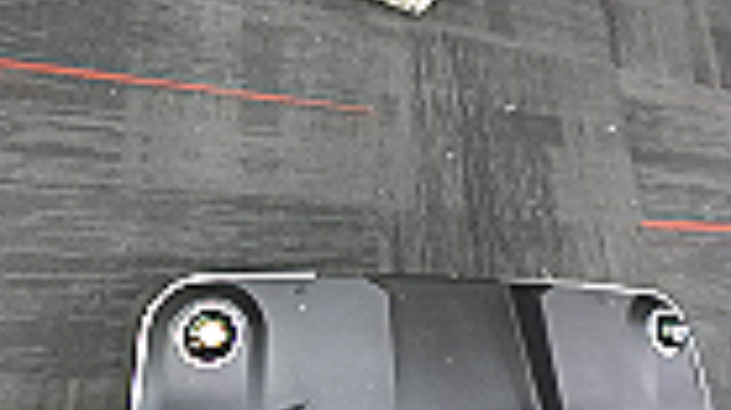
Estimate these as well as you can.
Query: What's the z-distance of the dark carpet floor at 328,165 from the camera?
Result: 80.4 cm
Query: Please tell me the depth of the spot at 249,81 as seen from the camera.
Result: 79.8 cm
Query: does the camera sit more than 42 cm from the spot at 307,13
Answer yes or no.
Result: yes
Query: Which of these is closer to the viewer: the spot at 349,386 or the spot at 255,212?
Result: the spot at 349,386
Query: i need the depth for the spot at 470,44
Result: 99.6 cm
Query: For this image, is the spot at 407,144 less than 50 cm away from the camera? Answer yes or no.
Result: no
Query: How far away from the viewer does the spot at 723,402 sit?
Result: 95.6 cm
